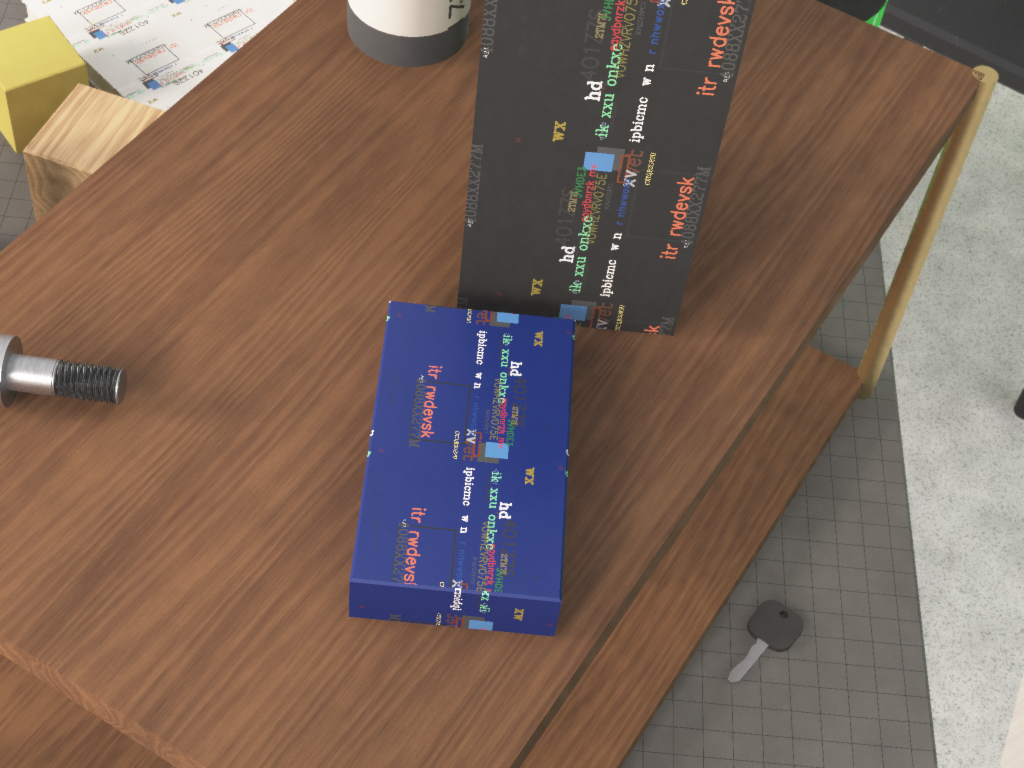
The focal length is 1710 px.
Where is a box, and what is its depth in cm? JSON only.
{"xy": [466, 472], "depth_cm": 51.6}
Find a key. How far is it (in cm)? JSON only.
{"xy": [768, 634], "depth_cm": 74.9}
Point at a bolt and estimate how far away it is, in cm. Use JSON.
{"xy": [55, 376], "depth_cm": 53.1}
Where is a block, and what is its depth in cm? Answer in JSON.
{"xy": [35, 78], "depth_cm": 87.2}
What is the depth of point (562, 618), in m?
0.511
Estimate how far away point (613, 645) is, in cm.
72.8
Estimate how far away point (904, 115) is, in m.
0.668
